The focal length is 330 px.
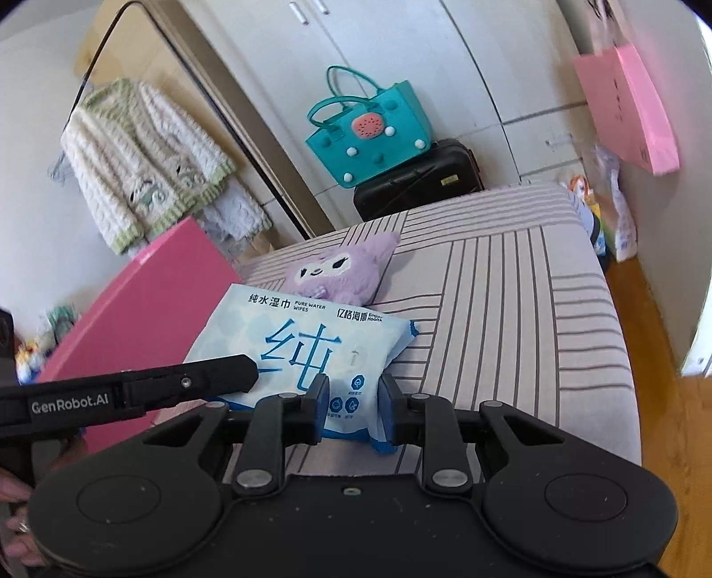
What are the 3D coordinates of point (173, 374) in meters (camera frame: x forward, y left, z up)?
(0.120, 0.073, -0.027)

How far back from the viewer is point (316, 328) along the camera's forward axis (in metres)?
0.171

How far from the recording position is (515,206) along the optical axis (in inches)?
9.33

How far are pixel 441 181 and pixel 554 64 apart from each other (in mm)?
561

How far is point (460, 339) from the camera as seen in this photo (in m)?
0.172

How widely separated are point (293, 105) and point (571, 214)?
100.7 centimetres

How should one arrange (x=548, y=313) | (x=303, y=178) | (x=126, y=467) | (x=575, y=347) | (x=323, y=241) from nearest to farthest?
(x=126, y=467)
(x=575, y=347)
(x=548, y=313)
(x=323, y=241)
(x=303, y=178)

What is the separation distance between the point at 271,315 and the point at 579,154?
1128mm

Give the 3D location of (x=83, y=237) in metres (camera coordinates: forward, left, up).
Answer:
(1.205, 1.307, 0.348)

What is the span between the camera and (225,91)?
1049 mm

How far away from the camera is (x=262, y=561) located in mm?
36

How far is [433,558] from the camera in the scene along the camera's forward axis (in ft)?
0.120

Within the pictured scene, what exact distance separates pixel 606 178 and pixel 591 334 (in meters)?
0.958

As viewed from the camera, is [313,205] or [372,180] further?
[313,205]

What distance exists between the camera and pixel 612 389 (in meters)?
0.105

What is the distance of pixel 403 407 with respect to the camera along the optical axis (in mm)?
104

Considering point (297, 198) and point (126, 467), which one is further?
point (297, 198)

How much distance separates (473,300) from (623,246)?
103.5 centimetres

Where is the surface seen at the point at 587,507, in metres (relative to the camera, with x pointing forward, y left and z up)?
(0.039, -0.041, -0.035)

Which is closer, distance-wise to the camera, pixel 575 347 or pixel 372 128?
pixel 575 347

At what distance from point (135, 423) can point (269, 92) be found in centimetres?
105.2

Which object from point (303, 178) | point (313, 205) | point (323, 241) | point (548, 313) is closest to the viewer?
point (548, 313)

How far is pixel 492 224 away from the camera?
235 mm
